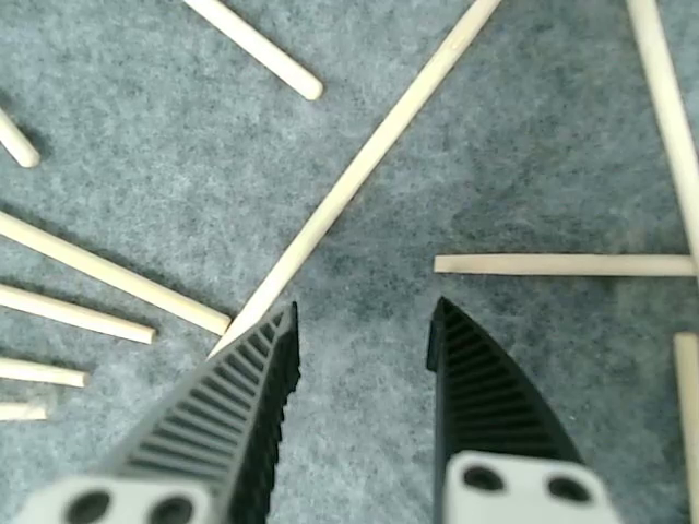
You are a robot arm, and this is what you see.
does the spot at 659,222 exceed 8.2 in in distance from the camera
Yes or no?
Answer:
no
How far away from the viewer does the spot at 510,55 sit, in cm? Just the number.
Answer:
12.9
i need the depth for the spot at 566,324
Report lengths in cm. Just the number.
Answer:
13.7
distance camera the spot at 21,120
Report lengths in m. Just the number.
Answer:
0.141
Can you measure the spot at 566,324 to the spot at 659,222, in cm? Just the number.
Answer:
3.6
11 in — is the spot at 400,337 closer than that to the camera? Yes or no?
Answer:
yes
